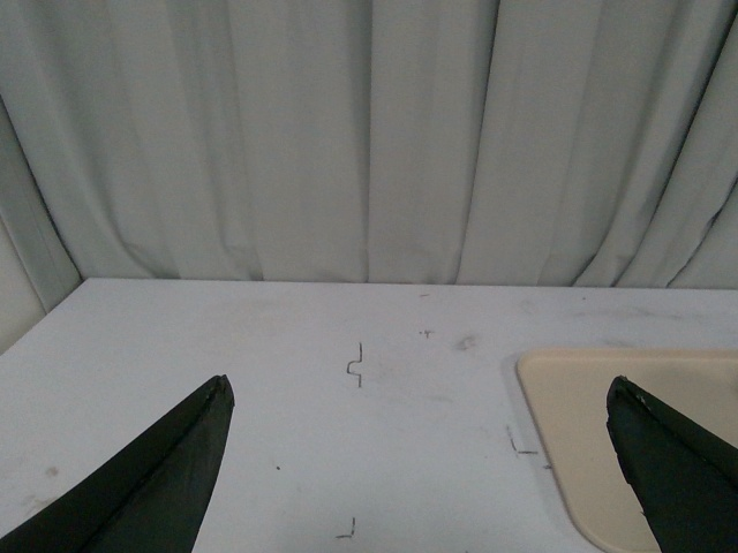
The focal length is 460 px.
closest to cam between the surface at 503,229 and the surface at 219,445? The surface at 219,445.
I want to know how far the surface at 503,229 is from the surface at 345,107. Around 0.237 metres, point to point.
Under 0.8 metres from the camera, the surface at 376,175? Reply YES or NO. YES.
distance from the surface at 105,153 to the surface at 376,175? Approximately 0.314 metres.
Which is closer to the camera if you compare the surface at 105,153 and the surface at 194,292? The surface at 105,153 is closer.
